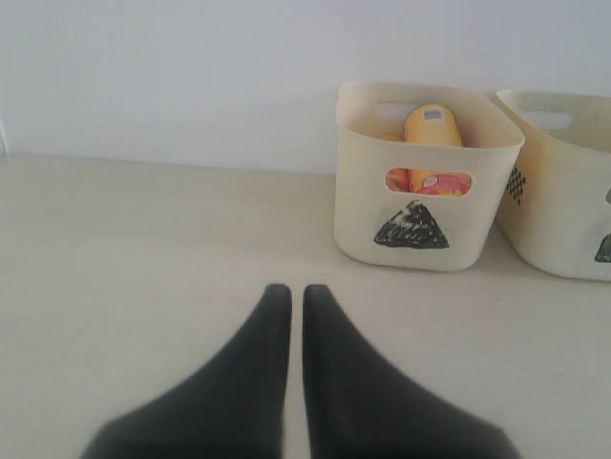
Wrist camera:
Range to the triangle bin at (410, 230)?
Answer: 0.463 metres.
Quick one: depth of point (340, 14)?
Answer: 0.595 metres.
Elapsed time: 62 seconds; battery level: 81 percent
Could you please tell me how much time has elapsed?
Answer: The elapsed time is 62 seconds.
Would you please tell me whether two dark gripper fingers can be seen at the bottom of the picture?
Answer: Yes, two dark gripper fingers can be seen at the bottom.
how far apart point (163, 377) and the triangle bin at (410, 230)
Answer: 0.258 metres.
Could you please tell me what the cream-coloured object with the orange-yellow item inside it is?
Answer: A storage bin
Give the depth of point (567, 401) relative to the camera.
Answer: 0.350 metres.
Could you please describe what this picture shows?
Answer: Two cream bins with black triangle-shaped markings stand on a pale surface by a white wall, one holding orange-yellow and reddish items, with two dark gripper fingers in the foreground.
